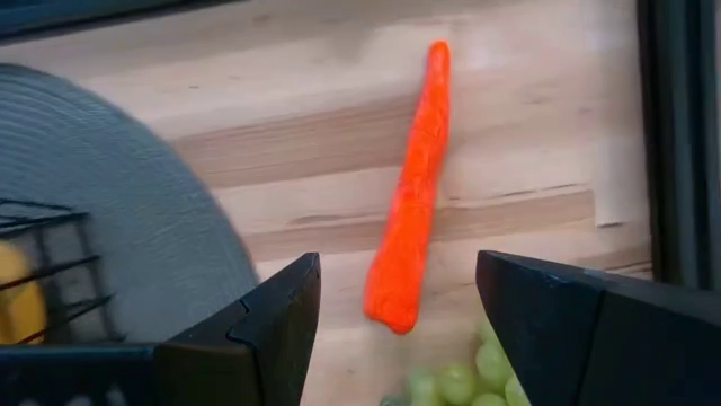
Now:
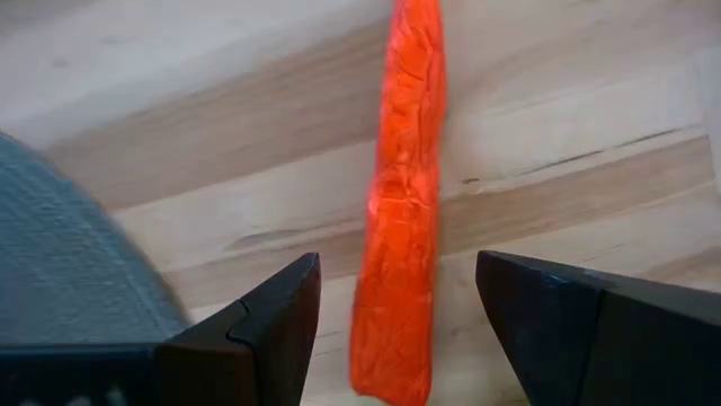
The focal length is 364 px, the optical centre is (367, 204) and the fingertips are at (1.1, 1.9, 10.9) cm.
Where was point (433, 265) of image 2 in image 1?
[426, 248]
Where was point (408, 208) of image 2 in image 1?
[416, 211]
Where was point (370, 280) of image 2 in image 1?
[386, 253]
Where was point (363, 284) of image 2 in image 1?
[381, 255]
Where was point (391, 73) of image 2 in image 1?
[416, 130]
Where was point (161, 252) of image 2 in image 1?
[243, 220]
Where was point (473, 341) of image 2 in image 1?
[445, 300]
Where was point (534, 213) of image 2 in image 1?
[491, 223]
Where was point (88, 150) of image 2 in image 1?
[206, 145]
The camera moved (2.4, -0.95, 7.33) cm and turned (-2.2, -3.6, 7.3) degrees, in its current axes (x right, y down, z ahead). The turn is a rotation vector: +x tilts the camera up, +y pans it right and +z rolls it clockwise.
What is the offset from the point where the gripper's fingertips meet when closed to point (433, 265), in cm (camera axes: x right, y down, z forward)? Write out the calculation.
Same point in image 1: (426, 248)
Lens distortion: small
Corrected for the turn = (426, 248) rotated by (2.2, 3.6, -7.3) degrees = (454, 225)
Parallax in y = 225 - 265 = -40 px
Pixels from centre = 225 - 204 = 21 px
Depth = (focal length × move down - pixels from centre × move ahead) / parallax = (364 × (-0.95) - 21 × 7.33) / (-40) = (-345.8 - 153.93) / (-40) = -499.73 / (-40) = 12.5 cm
Right of the camera = (x - centre x) × depth / focal length = (433 - 367) × 12.5 / 364 = 2.3 cm
Down from the camera = (y - centre y) × depth / focal length = (265 - 204) × 12.5 / 364 = 2.1 cm
Offset = (right, down, depth) - fingertips = (2.3, 2.1, 12.5) - (1.1, 1.9, 10.9) = (1.2, 0.2, 1.6) cm
If I closed now, would that point be between the fingertips? maybe
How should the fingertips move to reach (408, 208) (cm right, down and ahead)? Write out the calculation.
Same point in image 1: (416, 211)
Lens distortion: small
Corrected for the turn = (416, 211) rotated by (2.2, 3.6, -7.3) degrees = (439, 189)
Parallax in x = 439 - 408 = 31 px
Pixels from centre = 439 - 367 = 72 px
Depth = (focal length × move right - pixels from centre × move ahead) / parallax = (364 × 2.4 - 72 × 7.33) / 31 = (873.6 - 527.76) / 31 = 345.84 / 31 = 11.2 cm
Right of the camera = (x - centre x) × depth / focal length = (408 - 367) × 11.2 / 364 = 1.3 cm
Down from the camera = (y - centre y) × depth / focal length = (208 - 204) × 11.2 / 364 = 0.1 cm
Offset = (right, down, depth) - fingertips = (1.3, 0.1, 11.2) - (1.1, 1.9, 10.9) = (0.2, -1.8, 0.3) cm
If I closed now, would that point be between the fingertips? maybe
